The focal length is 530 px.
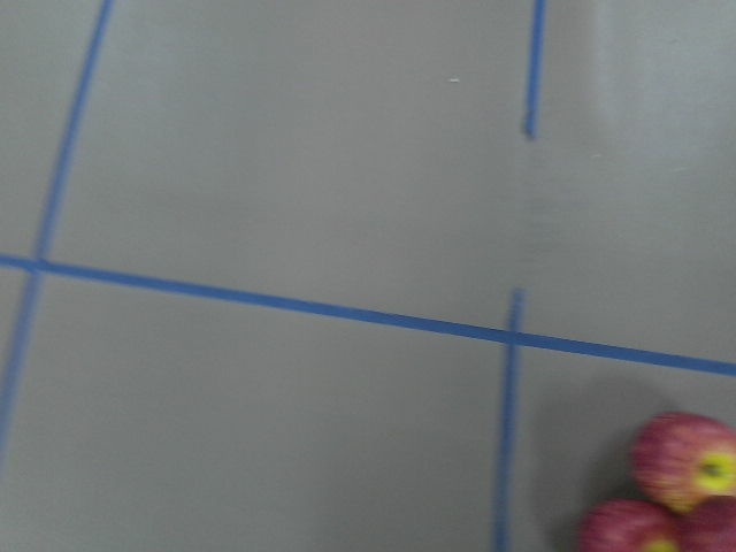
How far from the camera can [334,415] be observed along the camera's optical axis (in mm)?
417

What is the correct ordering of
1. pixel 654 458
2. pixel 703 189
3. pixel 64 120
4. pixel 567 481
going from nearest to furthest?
pixel 654 458, pixel 567 481, pixel 703 189, pixel 64 120

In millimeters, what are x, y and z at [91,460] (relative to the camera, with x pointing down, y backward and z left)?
(144, -420, 218)

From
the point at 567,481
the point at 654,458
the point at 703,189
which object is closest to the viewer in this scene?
the point at 654,458

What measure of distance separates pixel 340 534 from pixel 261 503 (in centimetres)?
6.4

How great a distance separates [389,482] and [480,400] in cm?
9.3

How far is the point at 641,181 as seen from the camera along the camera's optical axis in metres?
0.44

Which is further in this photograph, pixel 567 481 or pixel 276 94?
pixel 276 94

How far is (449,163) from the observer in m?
0.45

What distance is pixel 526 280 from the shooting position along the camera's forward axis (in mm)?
430

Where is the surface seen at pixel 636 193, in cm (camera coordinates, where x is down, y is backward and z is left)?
(-7.0, -44.0, -22.1)

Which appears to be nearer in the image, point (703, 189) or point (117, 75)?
point (703, 189)

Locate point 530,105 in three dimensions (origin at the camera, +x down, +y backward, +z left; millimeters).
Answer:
(-149, -460, -140)

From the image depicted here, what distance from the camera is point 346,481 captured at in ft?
1.33

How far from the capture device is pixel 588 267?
0.43 m

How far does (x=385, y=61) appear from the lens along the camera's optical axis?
0.47 metres

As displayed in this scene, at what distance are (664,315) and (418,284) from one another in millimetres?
194

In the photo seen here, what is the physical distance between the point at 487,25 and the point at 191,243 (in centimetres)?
32.3

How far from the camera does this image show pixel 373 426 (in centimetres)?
41.3

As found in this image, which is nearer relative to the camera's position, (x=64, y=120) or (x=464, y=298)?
(x=464, y=298)

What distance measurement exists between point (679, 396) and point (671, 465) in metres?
0.08

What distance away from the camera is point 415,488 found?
1.319ft

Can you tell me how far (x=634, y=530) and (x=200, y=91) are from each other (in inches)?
18.86
